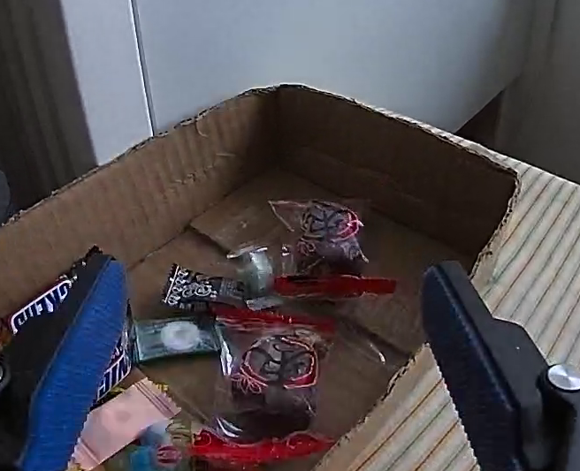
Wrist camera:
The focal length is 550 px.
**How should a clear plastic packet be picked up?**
Gently, without crushing its contents.

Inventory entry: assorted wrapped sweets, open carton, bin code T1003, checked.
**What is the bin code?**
The bin code is T1003.

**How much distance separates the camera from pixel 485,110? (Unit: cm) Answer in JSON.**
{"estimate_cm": 75.2}

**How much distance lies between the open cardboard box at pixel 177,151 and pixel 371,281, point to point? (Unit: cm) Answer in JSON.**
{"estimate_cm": 12.5}

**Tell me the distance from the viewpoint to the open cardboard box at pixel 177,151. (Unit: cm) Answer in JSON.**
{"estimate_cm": 28.8}

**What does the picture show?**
A gripper with two blue-padded fingers is held over an open cardboard box containing assorted wrapped sweets and snacks.

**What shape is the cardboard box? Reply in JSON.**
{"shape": "rectangular"}

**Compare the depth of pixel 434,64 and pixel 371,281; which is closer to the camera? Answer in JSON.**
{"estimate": "pixel 371,281"}

